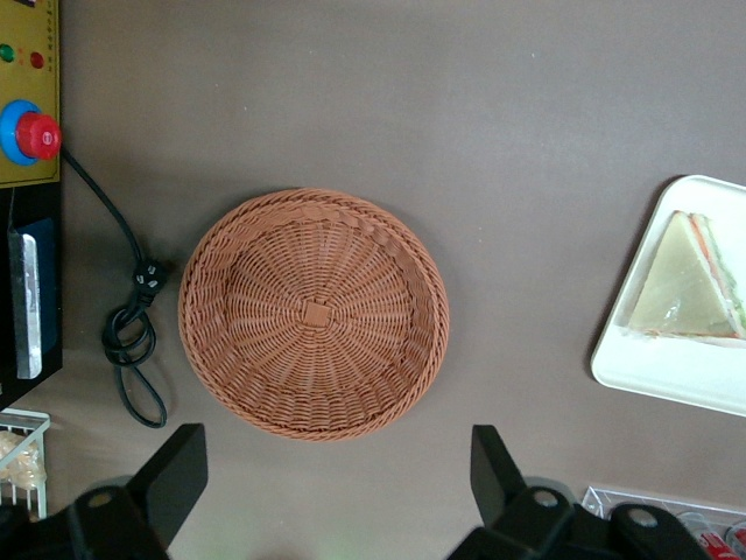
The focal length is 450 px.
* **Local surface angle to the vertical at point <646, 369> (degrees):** 89
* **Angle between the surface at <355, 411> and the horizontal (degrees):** 57
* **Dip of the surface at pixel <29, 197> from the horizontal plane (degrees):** 84
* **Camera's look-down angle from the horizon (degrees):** 73
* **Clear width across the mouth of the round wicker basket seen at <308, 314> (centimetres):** 27.4
